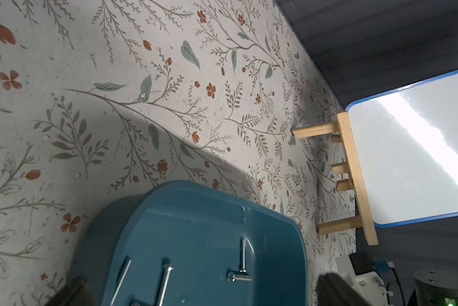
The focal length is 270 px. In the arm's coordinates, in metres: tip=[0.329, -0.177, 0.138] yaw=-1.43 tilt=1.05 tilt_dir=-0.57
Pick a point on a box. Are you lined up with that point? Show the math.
Box: at (193, 219)
Spot straight below the gripper: (62, 252)
Gap right in the picture ~ 0.114 m
Gap up in the picture ~ 0.016 m
Picture right, in the arm's axes = (cos(yaw), sin(yaw)) = (cos(-1.43), sin(-1.43)) = (0.140, -0.990)
Picture up, in the arm's axes = (-sin(yaw), cos(yaw)) = (0.990, 0.140)
Move = gap right * picture right + gap up * picture up = 0.114 * (0.140, -0.990) + 0.016 * (0.990, 0.140) = (0.032, -0.111) m
Goal = tip + move = (0.329, -0.177) + (0.032, -0.111) = (0.361, -0.288) m
Length of the move = sqrt(0.032**2 + (-0.111)**2) = 0.116 m
Lined up (within 0.02 m)? 0.116 >= 0.02, so no
